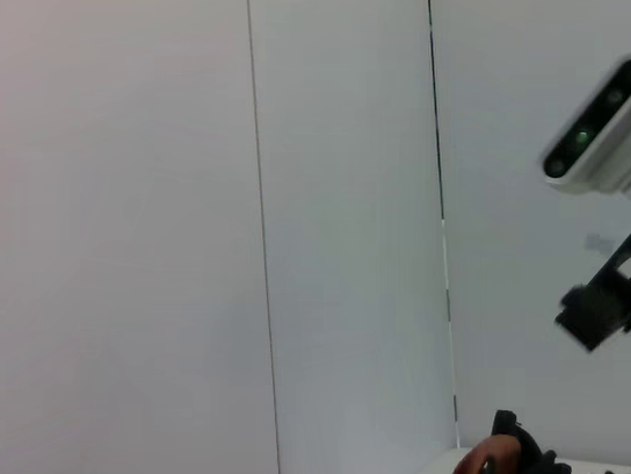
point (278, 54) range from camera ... 64.6 cm
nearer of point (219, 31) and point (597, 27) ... point (219, 31)
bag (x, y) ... no bag in this image
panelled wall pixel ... (104, 192)
